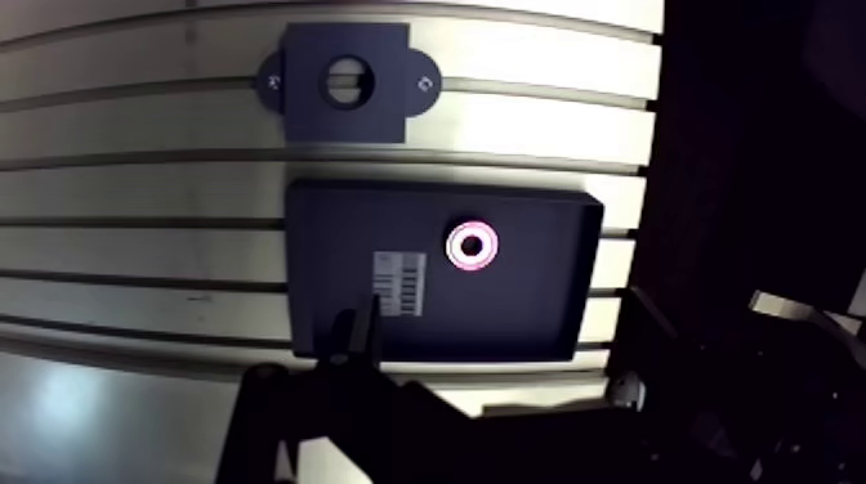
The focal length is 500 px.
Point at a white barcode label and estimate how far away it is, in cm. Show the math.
Position in the image: (398, 265)
Edges: (372, 283), (422, 285)
Apparent size = √((422 - 372)² + (285 - 283)²) = 50 px
Physical size ≈ 3.6 cm
Distance from the camera = focal length · physical size / apparent size = 500 · 3.6 / 50 = 36.0 cm
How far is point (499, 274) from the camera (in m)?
0.355
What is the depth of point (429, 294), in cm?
35.7
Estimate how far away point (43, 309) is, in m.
0.355
